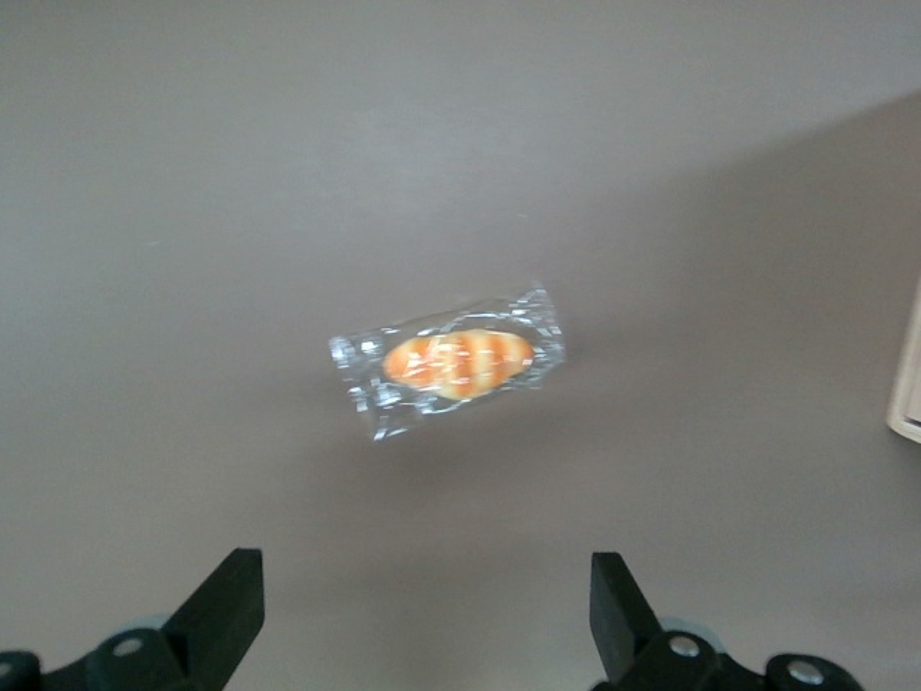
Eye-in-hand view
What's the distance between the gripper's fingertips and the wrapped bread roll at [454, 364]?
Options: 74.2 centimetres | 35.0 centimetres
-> 35.0 centimetres
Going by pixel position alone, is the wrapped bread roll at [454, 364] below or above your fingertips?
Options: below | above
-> above
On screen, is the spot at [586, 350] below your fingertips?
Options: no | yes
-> no
